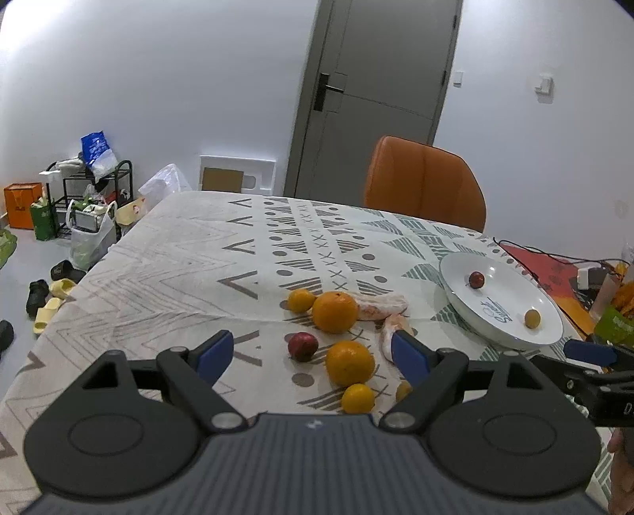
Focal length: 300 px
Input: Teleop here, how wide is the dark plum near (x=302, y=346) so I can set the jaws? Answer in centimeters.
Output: 2.6 centimetres
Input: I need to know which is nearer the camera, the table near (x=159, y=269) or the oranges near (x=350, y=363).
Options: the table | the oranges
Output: the oranges
